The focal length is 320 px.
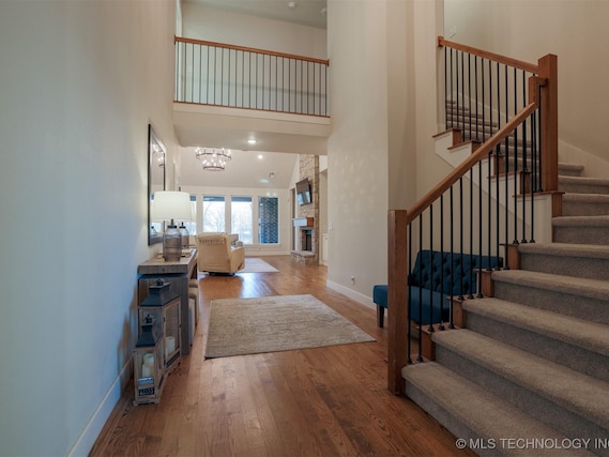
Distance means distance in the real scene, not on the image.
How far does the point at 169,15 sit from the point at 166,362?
4.54 meters

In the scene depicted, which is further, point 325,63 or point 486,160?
point 325,63

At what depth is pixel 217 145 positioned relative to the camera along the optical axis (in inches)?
245

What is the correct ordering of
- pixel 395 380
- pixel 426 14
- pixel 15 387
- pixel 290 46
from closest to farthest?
pixel 15 387
pixel 395 380
pixel 426 14
pixel 290 46

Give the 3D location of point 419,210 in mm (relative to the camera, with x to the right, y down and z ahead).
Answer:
(768, -121, 2119)

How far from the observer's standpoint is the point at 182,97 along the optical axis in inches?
263

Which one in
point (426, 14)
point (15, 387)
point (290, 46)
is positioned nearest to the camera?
point (15, 387)

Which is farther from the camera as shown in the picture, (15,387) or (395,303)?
(395,303)

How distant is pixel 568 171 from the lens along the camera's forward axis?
327cm

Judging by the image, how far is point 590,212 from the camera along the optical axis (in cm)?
254

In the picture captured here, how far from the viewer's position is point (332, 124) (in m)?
5.54

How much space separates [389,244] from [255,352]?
1.53 meters

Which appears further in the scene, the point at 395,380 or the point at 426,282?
the point at 426,282

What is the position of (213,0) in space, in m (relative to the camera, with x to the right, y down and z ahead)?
(-2.02, -5.08, 7.13)

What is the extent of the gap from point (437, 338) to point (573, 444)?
2.71ft

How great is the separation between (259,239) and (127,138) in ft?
32.6

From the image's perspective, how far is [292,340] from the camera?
3015mm

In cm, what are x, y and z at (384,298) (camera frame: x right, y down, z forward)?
(81, 70, 319)

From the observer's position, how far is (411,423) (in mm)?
1767

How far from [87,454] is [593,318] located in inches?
103

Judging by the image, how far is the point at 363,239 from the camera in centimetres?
441

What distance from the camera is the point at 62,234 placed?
1.33m

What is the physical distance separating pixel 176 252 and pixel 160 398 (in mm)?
1238
